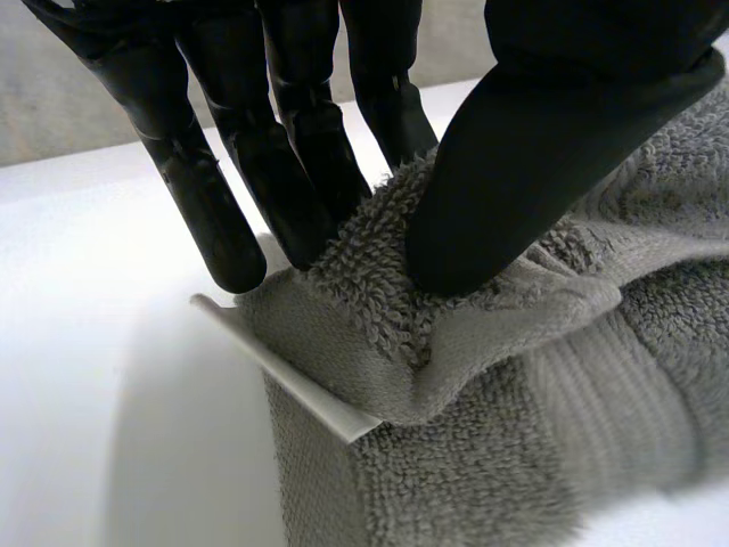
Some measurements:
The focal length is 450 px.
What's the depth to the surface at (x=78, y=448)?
About 15.9 cm
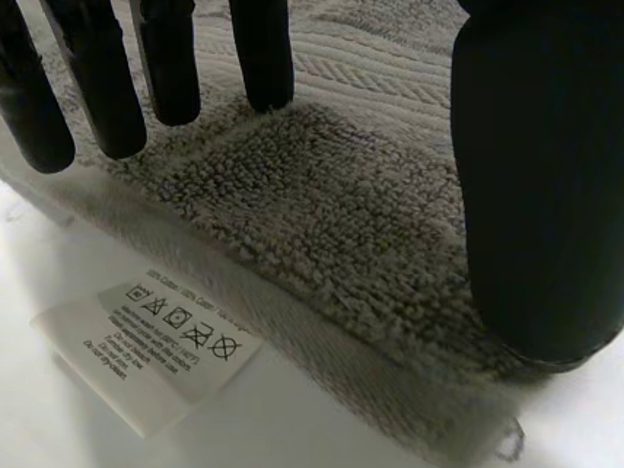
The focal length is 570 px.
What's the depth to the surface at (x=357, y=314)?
About 12.0 cm
